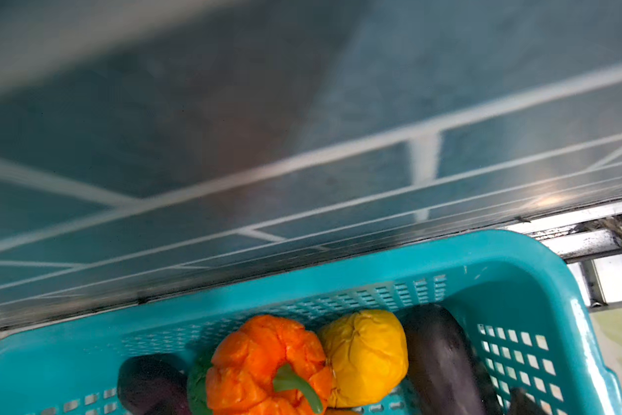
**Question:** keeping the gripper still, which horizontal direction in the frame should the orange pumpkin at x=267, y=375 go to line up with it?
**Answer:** right

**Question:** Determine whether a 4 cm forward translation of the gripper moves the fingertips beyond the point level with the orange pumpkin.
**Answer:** no

